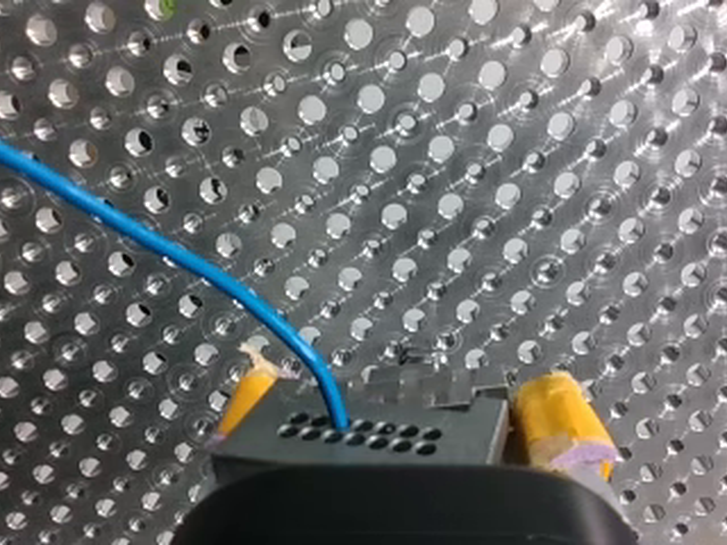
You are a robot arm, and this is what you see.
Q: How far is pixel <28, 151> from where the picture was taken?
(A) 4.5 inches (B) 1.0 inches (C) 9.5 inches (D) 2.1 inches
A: C
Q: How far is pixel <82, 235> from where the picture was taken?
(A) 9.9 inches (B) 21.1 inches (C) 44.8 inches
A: A
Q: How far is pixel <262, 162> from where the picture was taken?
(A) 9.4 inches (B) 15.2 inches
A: A
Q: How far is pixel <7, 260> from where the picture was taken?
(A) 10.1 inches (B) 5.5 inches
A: A
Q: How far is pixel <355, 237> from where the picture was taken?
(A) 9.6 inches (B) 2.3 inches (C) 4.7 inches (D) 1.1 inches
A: A
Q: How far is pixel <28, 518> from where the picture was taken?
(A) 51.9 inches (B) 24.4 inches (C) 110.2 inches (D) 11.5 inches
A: D
